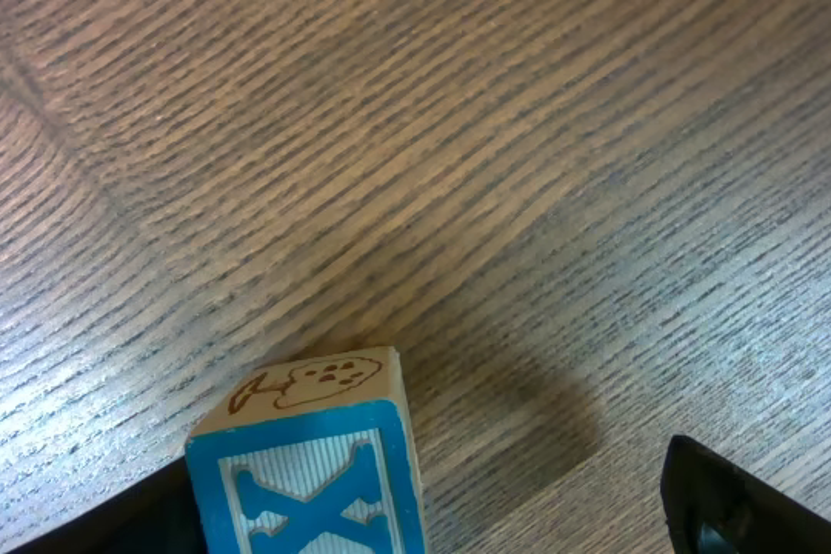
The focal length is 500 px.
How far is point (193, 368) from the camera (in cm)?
9.5
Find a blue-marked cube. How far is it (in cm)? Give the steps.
Pixel: (299, 451)
Endpoints: (192, 484), (412, 448)
Apparent size = √((412 − 192)² + (484 − 448)²) = 223 px
Actual size ≈ 3.0 cm
Depth = focal length × actual size ÷ apparent size = 500 × 3.0 ÷ 223 = 6.7 cm
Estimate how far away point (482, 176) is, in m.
0.098
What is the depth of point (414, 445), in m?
0.101
